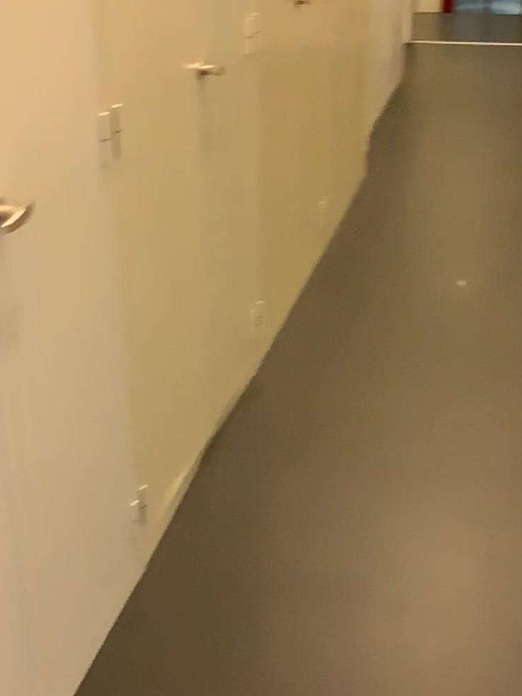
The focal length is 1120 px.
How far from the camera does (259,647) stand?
2196mm

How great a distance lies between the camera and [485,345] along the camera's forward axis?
3387mm

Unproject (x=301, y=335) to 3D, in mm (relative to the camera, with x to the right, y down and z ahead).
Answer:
(125, -39, 3467)

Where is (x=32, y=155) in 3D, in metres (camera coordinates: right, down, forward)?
(-0.34, -0.29, 1.72)

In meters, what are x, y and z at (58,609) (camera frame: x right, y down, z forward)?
(-0.35, 0.46, 2.00)

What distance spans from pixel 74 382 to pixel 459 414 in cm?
135

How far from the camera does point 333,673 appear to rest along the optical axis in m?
2.12

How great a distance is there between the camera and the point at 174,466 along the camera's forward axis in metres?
2.64

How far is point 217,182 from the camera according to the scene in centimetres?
275

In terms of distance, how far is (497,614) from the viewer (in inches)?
88.8

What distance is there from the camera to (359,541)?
2.50 m

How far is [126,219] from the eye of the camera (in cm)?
214

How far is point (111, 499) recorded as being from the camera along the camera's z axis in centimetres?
221

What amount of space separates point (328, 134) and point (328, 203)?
0.84 ft
